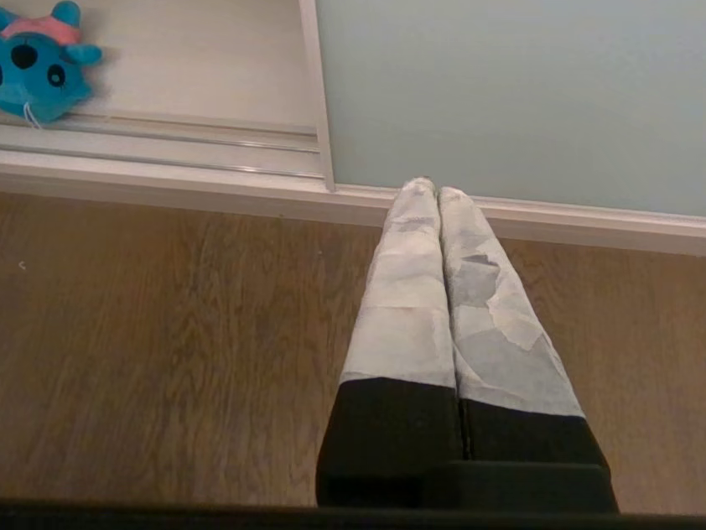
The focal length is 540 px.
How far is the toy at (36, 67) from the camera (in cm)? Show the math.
Physical span ≈ 14.6 cm
Opposite edges: (31, 124), (41, 17)
Span in pixels = √((41 − 31)² + (124 − 17)²) = 107 px
Distance from the camera = focal length × physical span ÷ span in pixels = 540 × 14.6 ÷ 107 = 73.7 cm
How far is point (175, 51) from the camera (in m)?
0.790
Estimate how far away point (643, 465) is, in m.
0.640
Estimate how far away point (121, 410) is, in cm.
65.2
